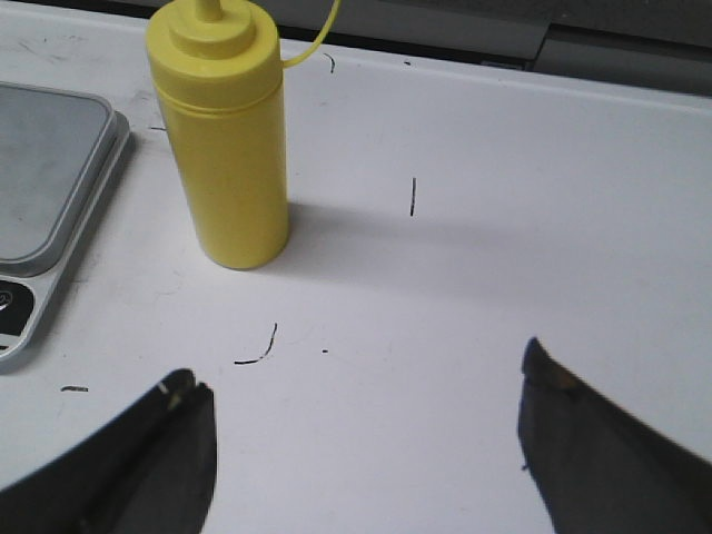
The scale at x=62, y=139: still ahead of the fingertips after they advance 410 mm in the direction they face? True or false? false
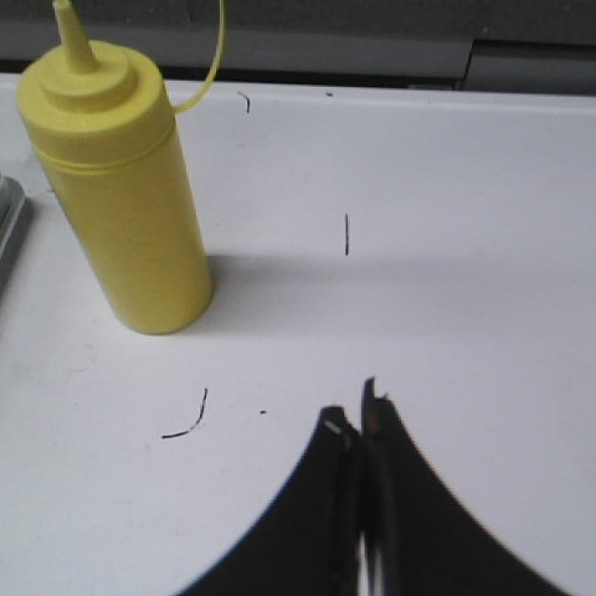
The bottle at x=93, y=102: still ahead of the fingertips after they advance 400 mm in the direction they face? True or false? false
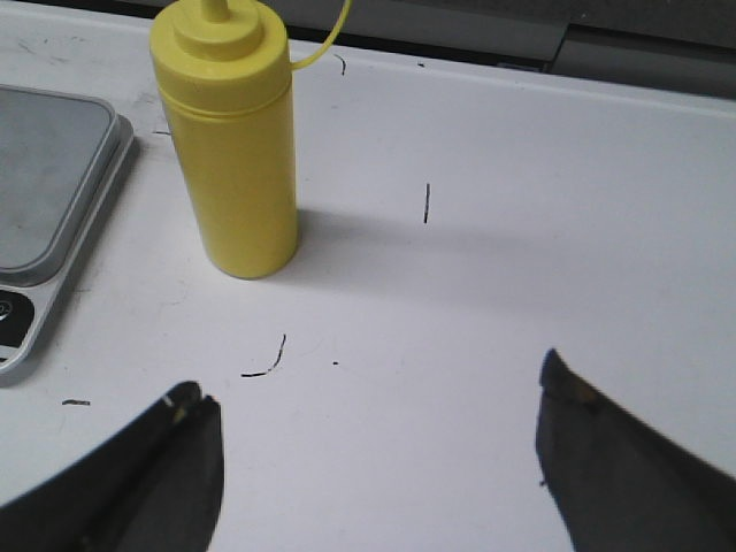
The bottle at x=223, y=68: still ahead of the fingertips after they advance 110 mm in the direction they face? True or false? true
